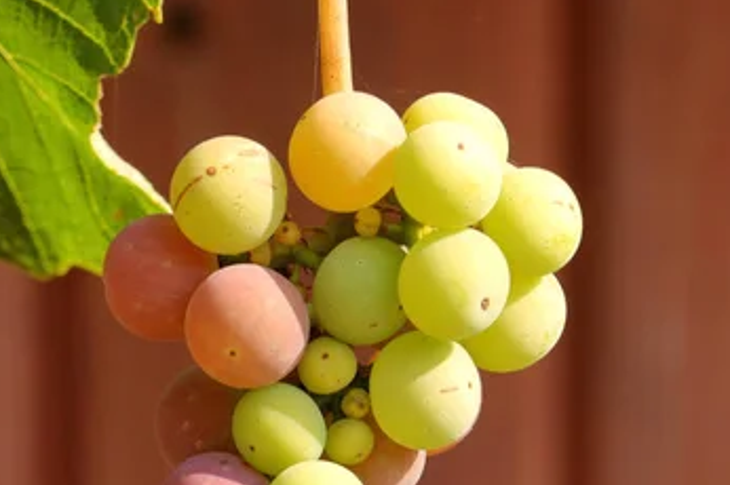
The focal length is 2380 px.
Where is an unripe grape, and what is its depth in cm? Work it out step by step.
Position in the image: (347, 150)
Endpoints: (319, 205), (372, 95)
Apparent size = √((372 - 319)² + (205 - 95)²) = 122 px
True size ≈ 1.5 cm
Distance = focal length × true size / apparent size = 2380 × 1.5 / 122 = 29.3 cm
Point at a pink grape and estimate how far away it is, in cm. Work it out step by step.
Position in the image: (247, 325)
Endpoints: (201, 283), (294, 367)
Apparent size = √((294 - 201)² + (367 - 283)²) = 125 px
True size ≈ 1.5 cm
Distance = focal length × true size / apparent size = 2380 × 1.5 / 125 = 28.6 cm
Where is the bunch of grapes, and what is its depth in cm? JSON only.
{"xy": [336, 336], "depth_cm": 30.2}
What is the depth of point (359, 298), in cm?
29.4
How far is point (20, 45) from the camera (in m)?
0.349
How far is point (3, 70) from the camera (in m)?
0.354
